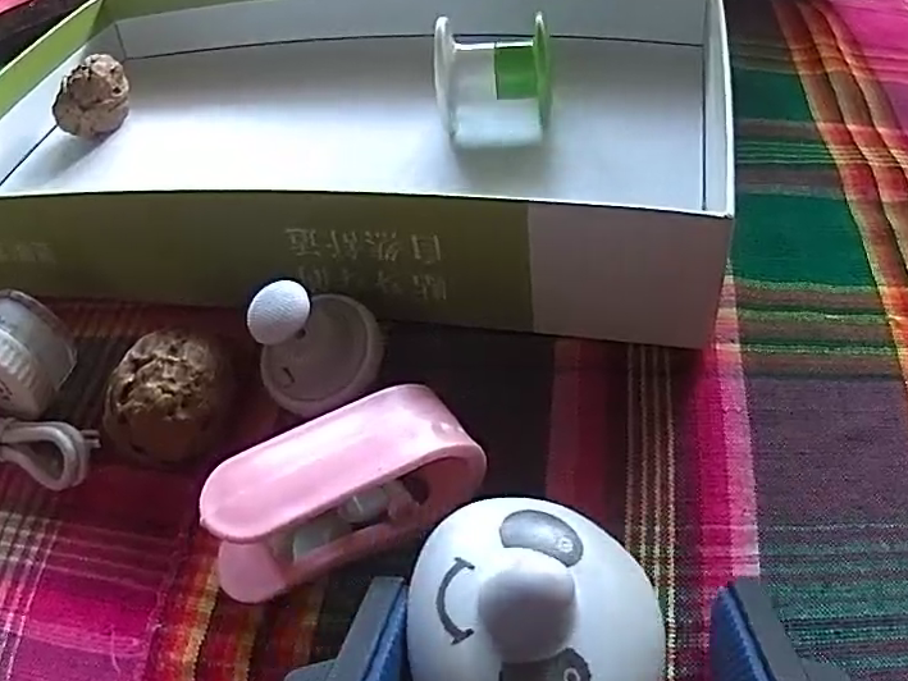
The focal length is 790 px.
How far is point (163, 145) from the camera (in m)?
0.221
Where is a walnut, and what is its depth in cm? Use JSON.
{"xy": [94, 94], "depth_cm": 21.3}
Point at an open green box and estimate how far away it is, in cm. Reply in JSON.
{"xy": [629, 260], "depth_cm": 14.4}
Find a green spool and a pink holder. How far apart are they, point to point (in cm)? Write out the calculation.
Green spool: at (491, 74), depth ≈ 19.6 cm
Pink holder: at (341, 490), depth ≈ 11.6 cm
Gap across the image ≈ 10.1 cm
Depth gap = 19.6 − 11.6 = 8.0 cm
Total distance = √(gap across the image² + depth gap²) = √(10.1² + 8.0²) = 12.9 cm
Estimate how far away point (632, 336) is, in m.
0.159
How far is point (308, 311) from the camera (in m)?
0.132
